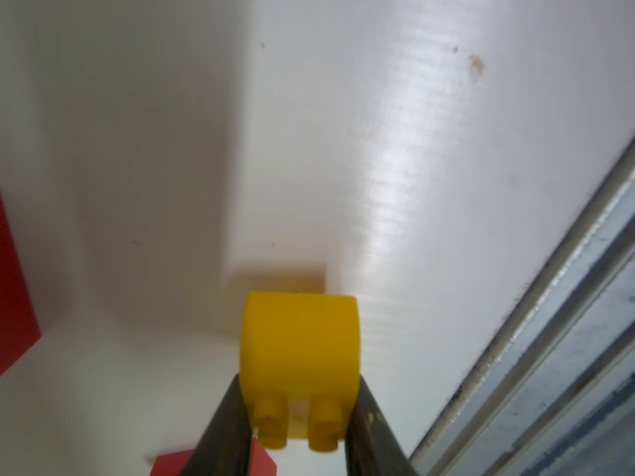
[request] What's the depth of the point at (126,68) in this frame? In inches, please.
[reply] Approx. 2.5 inches
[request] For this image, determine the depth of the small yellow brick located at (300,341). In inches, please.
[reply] Approx. 2.8 inches
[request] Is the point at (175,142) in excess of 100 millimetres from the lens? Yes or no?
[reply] No
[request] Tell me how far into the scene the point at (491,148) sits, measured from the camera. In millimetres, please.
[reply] Approx. 77 millimetres
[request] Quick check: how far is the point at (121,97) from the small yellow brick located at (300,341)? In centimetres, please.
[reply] Approx. 7.6 centimetres
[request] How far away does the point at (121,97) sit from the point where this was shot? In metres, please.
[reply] Approx. 0.065 metres
